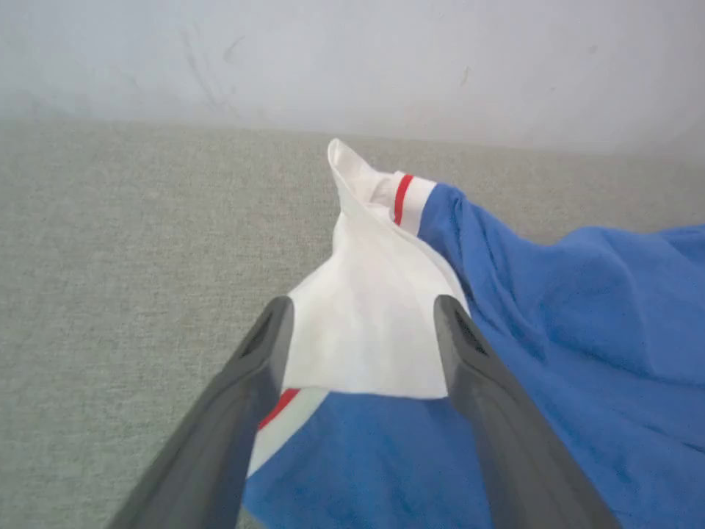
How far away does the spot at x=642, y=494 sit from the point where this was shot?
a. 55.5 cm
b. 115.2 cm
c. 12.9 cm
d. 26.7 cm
c.
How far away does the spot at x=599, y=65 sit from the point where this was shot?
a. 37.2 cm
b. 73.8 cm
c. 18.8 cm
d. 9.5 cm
a.
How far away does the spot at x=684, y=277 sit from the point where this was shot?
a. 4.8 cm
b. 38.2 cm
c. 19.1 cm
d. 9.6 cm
c.
